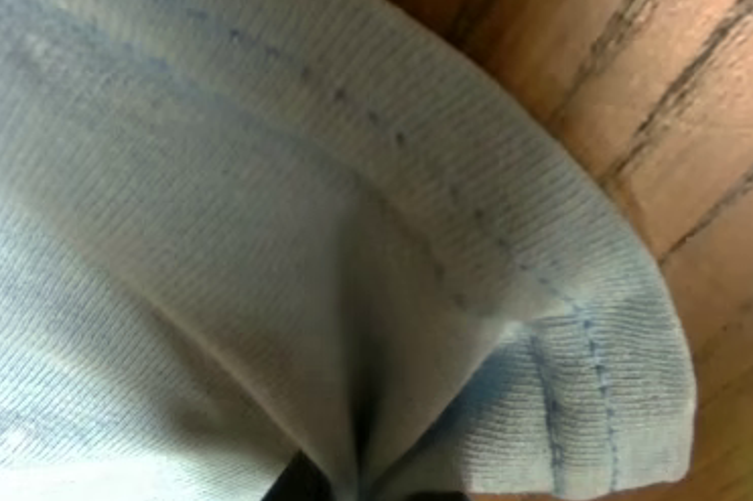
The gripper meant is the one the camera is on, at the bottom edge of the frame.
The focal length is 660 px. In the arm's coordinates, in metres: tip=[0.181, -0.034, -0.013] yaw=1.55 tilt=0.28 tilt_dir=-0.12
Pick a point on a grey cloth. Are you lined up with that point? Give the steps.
Grey cloth: at (163, 236)
Spot straight below the gripper: (362, 482)
Error right in the picture ~ -0.021 m
Error up in the picture ~ 0.044 m
Picture right, in the arm's axes = (cos(yaw), sin(yaw)) = (cos(1.55), sin(1.55)) = (0.021, 1.000)
Picture up, in the arm's axes = (-sin(yaw), cos(yaw)) = (-1.000, 0.021)
Move = error right * picture right + error up * picture up = -0.021 * (0.021, 1.000) + 0.044 * (-1.000, 0.021) = (-0.044, -0.020) m
Target = tip + move = (0.181, -0.034) + (-0.044, -0.020) = (0.137, -0.054) m
Distance to move = sqrt((-0.044)**2 + (-0.020)**2) = 0.048 m
Lined up (within 0.02 m)? 0.048 >= 0.02, so no
